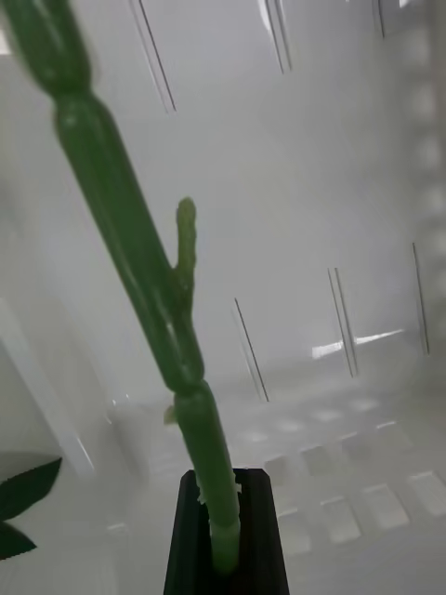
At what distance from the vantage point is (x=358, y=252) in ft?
0.694

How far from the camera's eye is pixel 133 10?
0.561 ft

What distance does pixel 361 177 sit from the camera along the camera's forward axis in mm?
199

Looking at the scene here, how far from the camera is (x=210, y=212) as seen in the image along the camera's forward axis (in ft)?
0.664

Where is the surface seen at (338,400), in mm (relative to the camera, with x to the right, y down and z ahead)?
(79, 67, 240)

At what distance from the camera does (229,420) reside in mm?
243

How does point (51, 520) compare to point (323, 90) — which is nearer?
point (323, 90)

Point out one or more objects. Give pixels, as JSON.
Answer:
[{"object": "green flower stem", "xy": [130, 242]}]

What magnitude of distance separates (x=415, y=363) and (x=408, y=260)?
6.9 centimetres

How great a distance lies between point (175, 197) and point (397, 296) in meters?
0.144

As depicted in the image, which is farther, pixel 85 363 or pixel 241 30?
pixel 85 363

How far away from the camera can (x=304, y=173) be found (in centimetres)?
19.8

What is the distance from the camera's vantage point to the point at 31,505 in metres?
0.266

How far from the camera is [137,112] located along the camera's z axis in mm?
185

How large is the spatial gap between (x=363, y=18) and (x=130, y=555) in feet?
1.269

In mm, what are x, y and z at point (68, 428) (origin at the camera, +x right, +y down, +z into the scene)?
(-102, 88, 247)

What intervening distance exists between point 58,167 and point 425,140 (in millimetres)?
195

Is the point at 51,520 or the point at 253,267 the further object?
the point at 51,520
